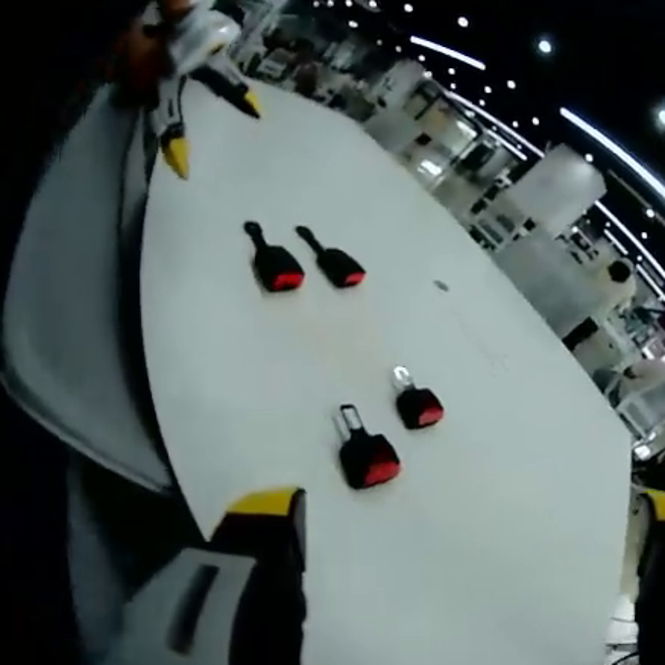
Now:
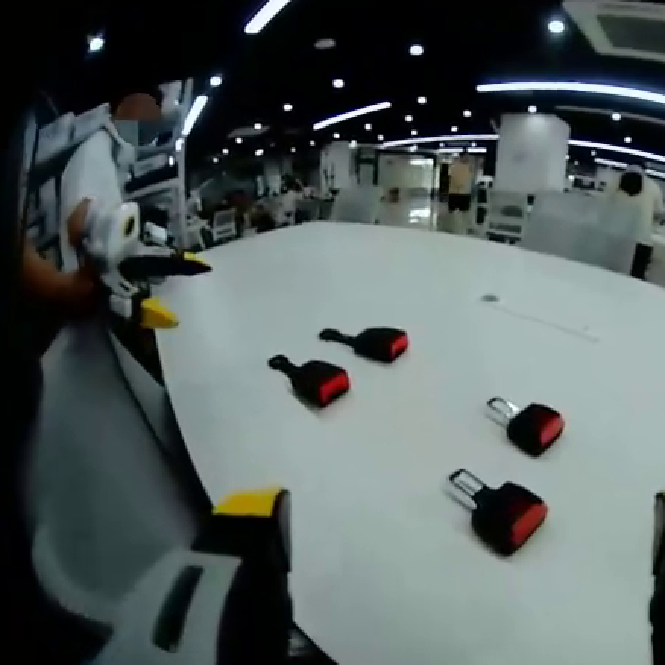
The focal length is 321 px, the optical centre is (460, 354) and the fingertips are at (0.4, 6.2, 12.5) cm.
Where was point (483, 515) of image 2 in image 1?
[351, 448]
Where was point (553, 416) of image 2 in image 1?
[437, 407]
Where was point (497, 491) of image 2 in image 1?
[370, 436]
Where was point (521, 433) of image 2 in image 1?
[407, 405]
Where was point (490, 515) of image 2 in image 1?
[356, 452]
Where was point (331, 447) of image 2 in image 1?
[259, 329]
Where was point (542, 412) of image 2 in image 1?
[431, 399]
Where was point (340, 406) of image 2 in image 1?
[284, 299]
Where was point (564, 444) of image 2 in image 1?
[434, 432]
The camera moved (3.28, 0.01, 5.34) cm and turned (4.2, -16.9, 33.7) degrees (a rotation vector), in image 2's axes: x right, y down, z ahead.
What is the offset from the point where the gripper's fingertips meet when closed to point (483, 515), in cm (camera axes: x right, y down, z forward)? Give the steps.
Match in image 1: (351, 448)
Lens distortion: too large to triangulate
Estimated depth: about 22.7 cm
Right of the camera: about 1.8 cm
Down from the camera: about 12.5 cm
From the fingertips = (right, down, depth) - fingertips = (1.8, 12.5, 22.7) - (0.4, 6.2, 12.5) = (1.4, 6.3, 10.2) cm
Would closing now pinch that exact spot? no
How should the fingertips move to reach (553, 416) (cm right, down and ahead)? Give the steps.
Match in image 1: (437, 407)
Lens distortion: too large to triangulate
Estimated depth: about 31.8 cm
Right of the camera: about 9.6 cm
Down from the camera: about 6.4 cm
From the fingertips = (right, down, depth) - fingertips = (9.6, 6.4, 31.8) - (0.4, 6.2, 12.5) = (9.2, 0.2, 19.3) cm
Would closing now pinch that exact spot? no
